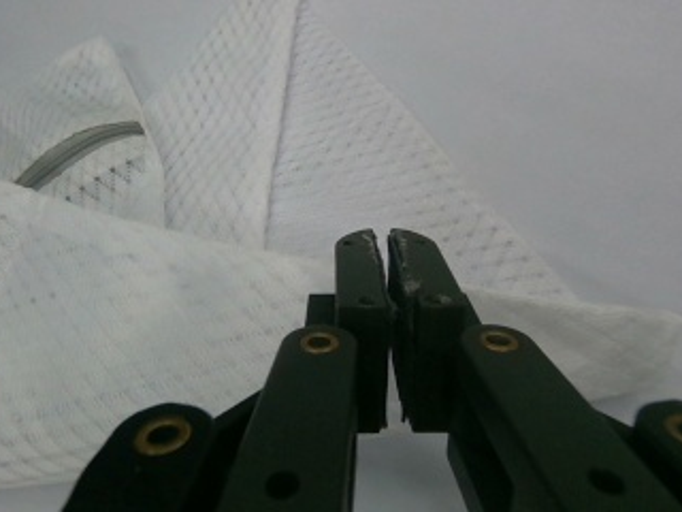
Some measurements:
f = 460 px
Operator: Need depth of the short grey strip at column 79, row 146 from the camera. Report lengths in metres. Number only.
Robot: 0.211
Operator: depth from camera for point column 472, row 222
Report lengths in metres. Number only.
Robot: 0.155
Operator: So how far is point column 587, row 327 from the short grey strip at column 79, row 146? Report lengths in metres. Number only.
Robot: 0.214
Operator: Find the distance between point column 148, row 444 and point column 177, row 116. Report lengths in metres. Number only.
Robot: 0.180
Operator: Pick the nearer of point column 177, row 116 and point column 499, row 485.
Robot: point column 499, row 485
